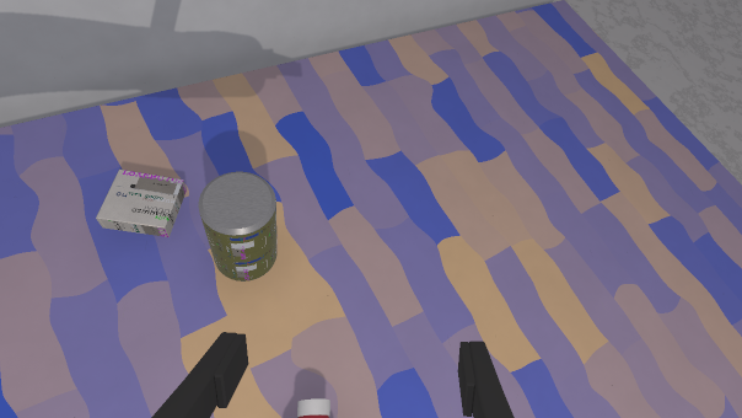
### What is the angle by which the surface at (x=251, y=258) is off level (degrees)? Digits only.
90

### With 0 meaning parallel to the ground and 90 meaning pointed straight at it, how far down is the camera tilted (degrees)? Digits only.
60

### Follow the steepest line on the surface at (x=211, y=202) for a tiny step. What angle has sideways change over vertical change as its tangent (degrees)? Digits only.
90

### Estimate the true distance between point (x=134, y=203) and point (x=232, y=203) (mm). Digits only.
157

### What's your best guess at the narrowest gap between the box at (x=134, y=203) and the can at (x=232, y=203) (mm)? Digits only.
50

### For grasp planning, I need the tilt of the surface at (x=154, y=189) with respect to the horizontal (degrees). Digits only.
0

